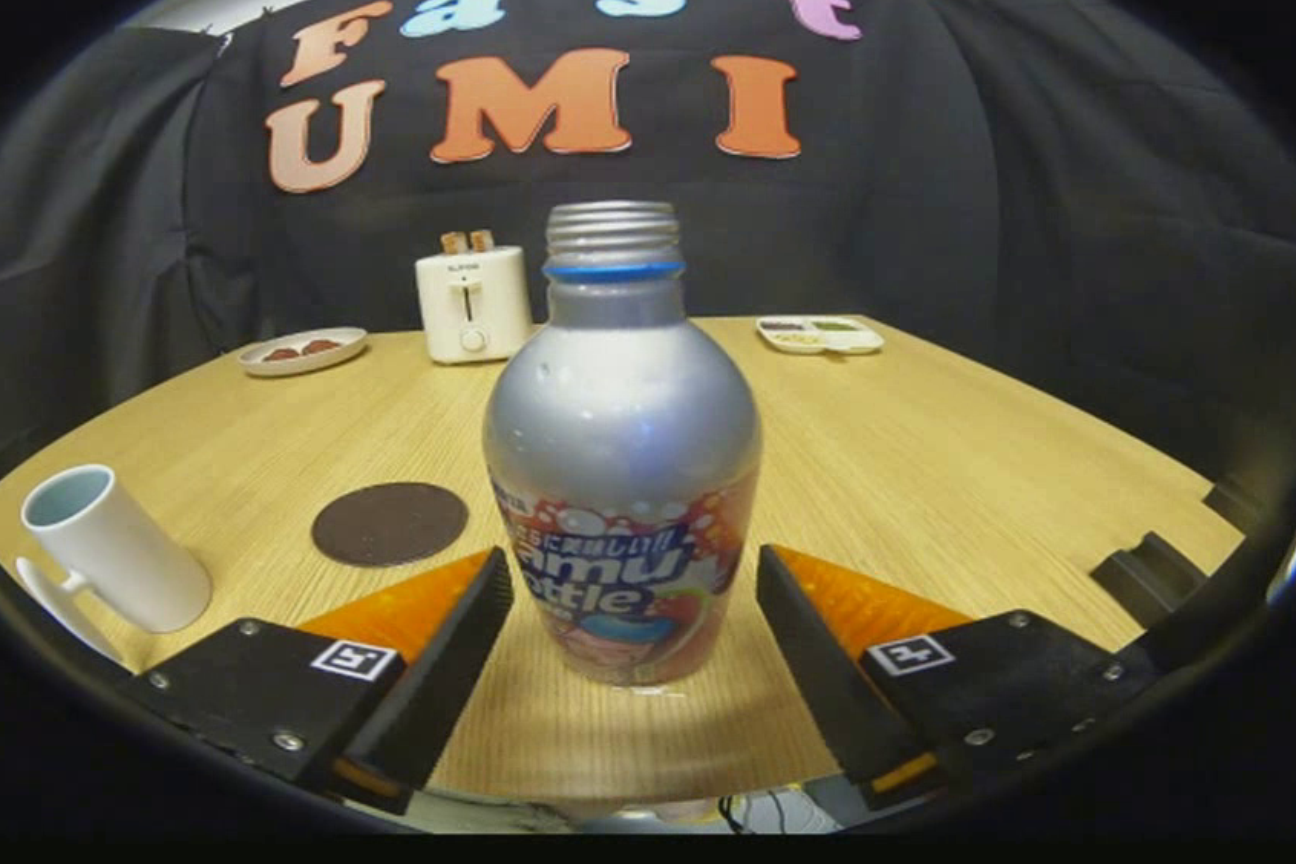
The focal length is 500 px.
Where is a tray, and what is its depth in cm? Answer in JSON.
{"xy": [820, 336], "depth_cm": 61.9}
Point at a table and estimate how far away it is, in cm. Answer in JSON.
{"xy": [973, 458], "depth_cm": 29.8}
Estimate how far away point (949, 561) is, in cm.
19.9
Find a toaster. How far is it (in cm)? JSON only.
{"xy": [472, 302], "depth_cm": 56.3}
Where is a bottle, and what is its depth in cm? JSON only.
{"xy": [622, 458], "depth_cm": 9.5}
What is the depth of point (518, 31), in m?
0.645
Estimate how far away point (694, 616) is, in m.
0.125
